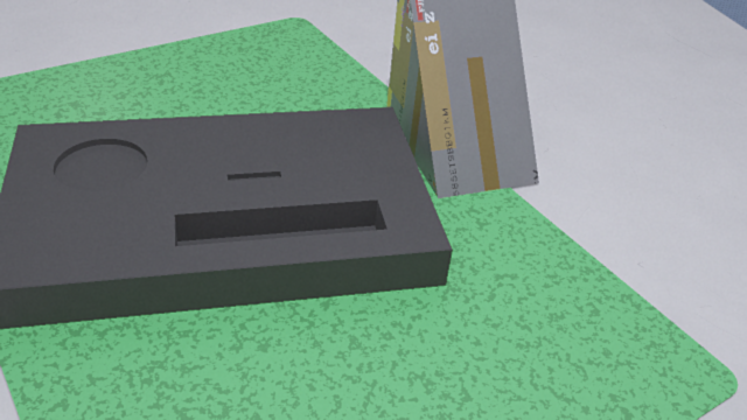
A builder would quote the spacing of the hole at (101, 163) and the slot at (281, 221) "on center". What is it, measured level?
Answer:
11 centimetres
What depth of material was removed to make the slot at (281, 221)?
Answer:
2 centimetres
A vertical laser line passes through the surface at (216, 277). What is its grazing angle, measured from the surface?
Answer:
1 degree
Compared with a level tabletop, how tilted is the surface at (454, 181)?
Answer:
51 degrees
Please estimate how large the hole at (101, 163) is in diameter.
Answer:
5 centimetres
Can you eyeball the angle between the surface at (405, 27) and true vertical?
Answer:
0 degrees
